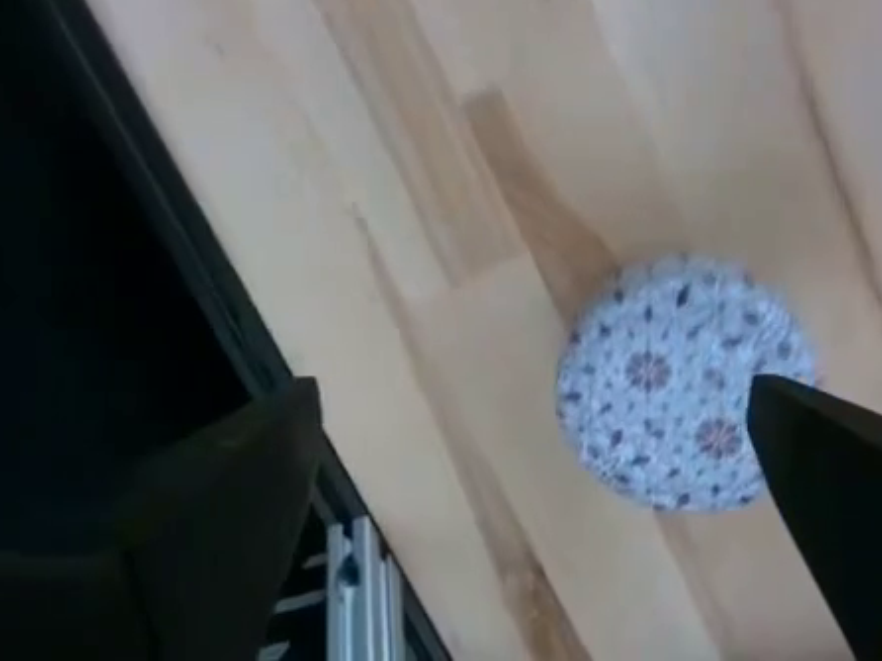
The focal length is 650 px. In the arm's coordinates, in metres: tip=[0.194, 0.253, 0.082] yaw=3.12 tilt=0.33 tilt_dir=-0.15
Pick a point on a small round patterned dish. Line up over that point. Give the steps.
Small round patterned dish: at (685, 327)
Where the gripper would land: (599, 323)
Gap right in the image ≈ 0.019 m
Gap up in the image ≈ 0.000 m
Image right, in the arm's axes = (cos(yaw), sin(yaw)) = (cos(3.12), sin(3.12)) = (-1.000, 0.022)
Image up, in the arm's axes = (-sin(yaw), cos(yaw)) = (-0.022, -1.000)
Move = gap right * image right + gap up * image up = 0.019 * (-1.000, 0.022) + 0.000 * (-0.022, -1.000) = (-0.019, 0.000) m
New position = tip + move = (0.194, 0.253) + (-0.019, 0.000) = (0.175, 0.253) m
Length of the move = sqrt((-0.019)^2 + 0.000^2) = 0.019 m
Lined up to begin with (within 0.02 m)? 0.019 < 0.02, so yes
